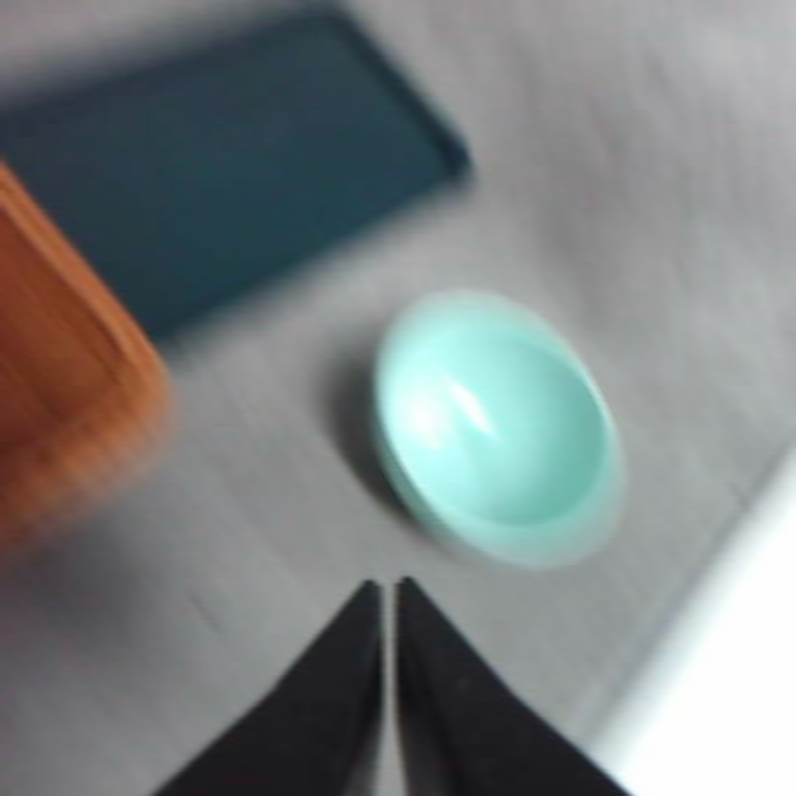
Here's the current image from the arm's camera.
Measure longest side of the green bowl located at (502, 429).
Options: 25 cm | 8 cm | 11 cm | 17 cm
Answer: 17 cm
